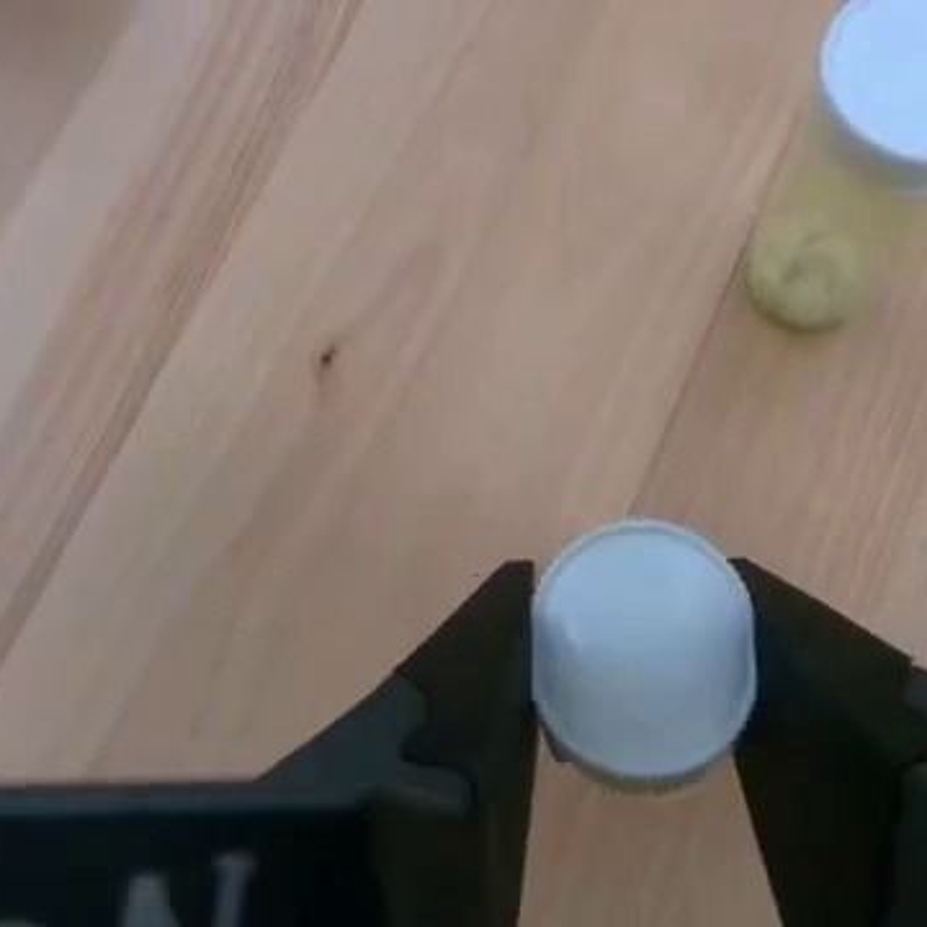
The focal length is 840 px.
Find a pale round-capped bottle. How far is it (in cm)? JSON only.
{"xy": [637, 642], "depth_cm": 8.4}
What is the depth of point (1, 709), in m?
0.14
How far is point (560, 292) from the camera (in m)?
0.15
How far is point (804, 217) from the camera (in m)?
0.13
